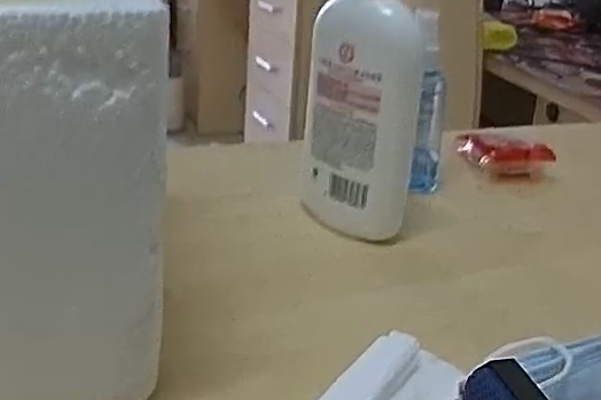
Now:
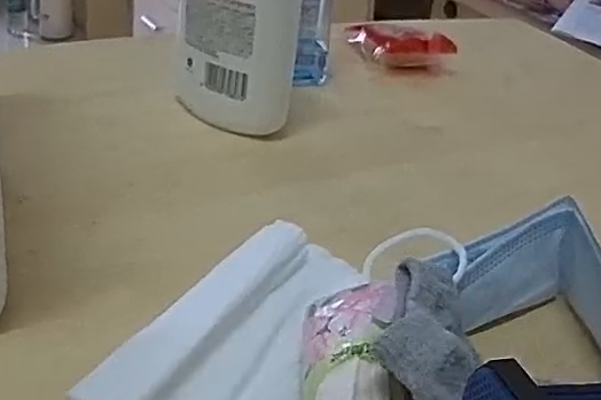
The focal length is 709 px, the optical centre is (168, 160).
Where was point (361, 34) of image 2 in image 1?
[469, 144]
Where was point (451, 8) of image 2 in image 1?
[553, 112]
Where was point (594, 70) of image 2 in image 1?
out of view
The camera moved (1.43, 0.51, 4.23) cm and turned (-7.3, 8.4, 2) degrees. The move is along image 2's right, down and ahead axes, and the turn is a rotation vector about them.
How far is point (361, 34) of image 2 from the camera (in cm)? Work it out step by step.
Match in image 1: (469, 144)
Lens distortion: too large to triangulate
Depth by eye ~ 52.6 cm
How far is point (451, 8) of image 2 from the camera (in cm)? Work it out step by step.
Match in image 1: (553, 112)
Lens distortion: too large to triangulate
Depth by eye ~ 87.8 cm
